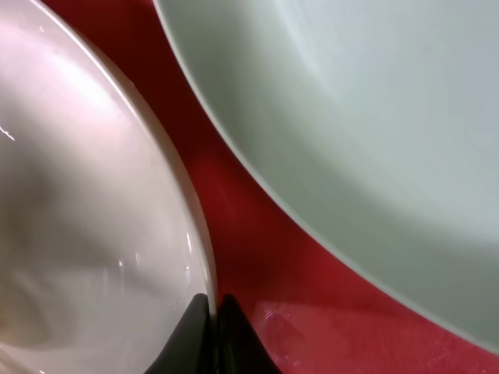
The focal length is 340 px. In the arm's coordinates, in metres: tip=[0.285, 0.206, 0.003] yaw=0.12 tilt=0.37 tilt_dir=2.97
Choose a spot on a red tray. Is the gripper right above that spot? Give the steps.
Red tray: at (301, 281)
Spot straight below the gripper: (228, 284)
Offset right in the picture ≈ 0.022 m
Offset up in the picture ≈ 0.005 m
Picture right, in the arm's axes = (cos(yaw), sin(yaw)) = (cos(0.12), sin(0.12)) = (0.993, 0.120)
Picture up, in the arm's axes = (-sin(yaw), cos(yaw)) = (-0.120, 0.993)
Move = offset right · picture right + offset up · picture up = 0.022 · (0.993, 0.120) + 0.005 · (-0.120, 0.993) = (0.021, 0.008) m
New position = tip + move = (0.285, 0.206) + (0.021, 0.008) = (0.306, 0.214) m
Distance to move = √(0.021² + 0.008²) = 0.022 m
Lined up (within 0.02 m)? 0.022 ≥ 0.02, so no
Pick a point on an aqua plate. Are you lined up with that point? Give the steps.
Aqua plate: at (384, 114)
Spot straight below the gripper: (228, 284)
Offset right in the picture ≈ 0.037 m
Offset up in the picture ≈ 0.054 m
Picture right, in the arm's axes = (cos(yaw), sin(yaw)) = (cos(0.12), sin(0.12)) = (0.993, 0.120)
Picture up, in the arm's axes = (-sin(yaw), cos(yaw)) = (-0.120, 0.993)
Move = offset right · picture right + offset up · picture up = 0.037 · (0.993, 0.120) + 0.054 · (-0.120, 0.993) = (0.030, 0.058) m
New position = tip + move = (0.285, 0.206) + (0.030, 0.058) = (0.315, 0.264) m
Distance to move = √(0.030² + 0.058²) = 0.065 m
Lined up (within 0.02 m)? 0.065 ≥ 0.02, so no
